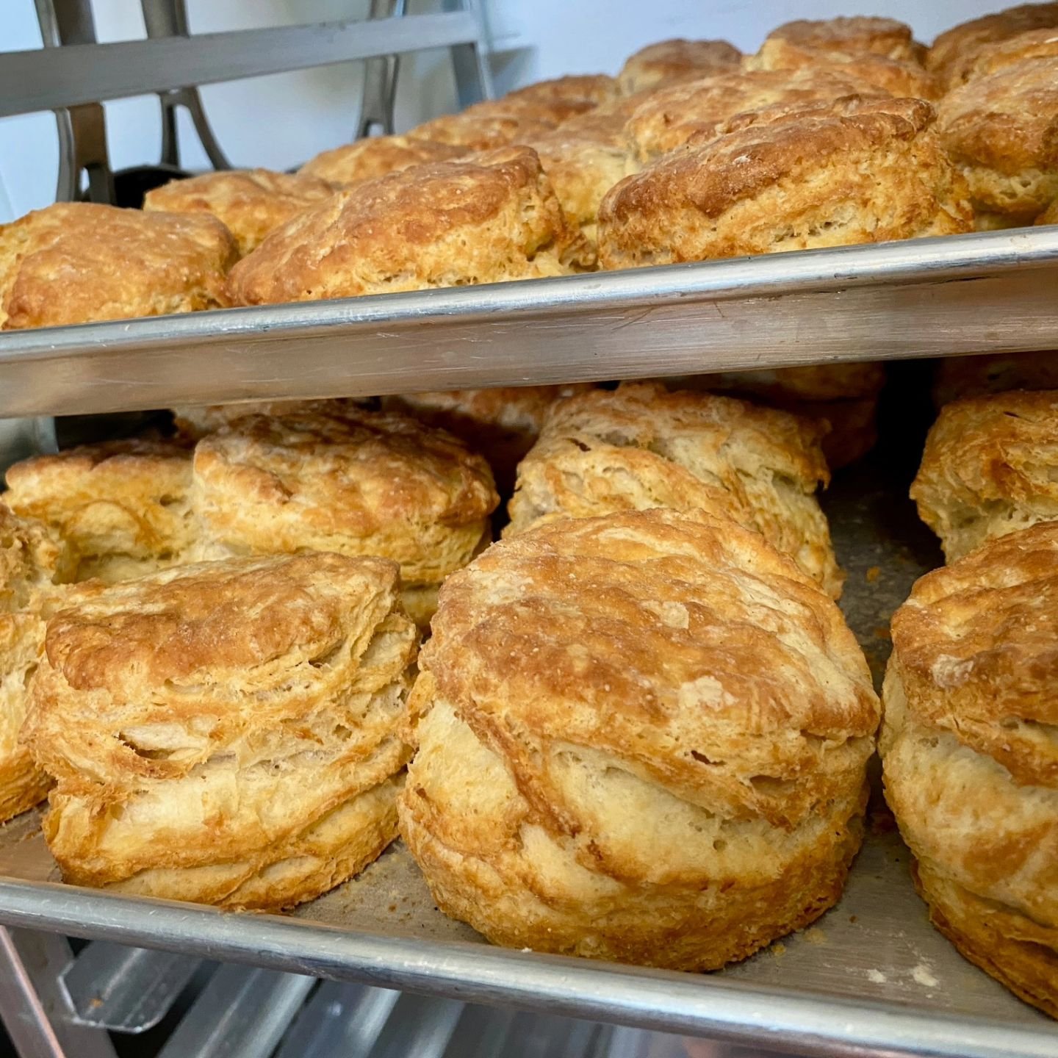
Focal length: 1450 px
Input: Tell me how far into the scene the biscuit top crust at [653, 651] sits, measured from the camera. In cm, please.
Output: 24.7 centimeters
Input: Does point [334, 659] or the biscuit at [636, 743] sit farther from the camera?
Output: Point [334, 659]
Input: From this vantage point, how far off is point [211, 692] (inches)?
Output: 10.7 inches
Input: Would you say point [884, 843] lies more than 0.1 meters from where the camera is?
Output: Yes
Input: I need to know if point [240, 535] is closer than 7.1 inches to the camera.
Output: No
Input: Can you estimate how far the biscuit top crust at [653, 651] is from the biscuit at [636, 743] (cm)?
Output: 1.9 centimeters
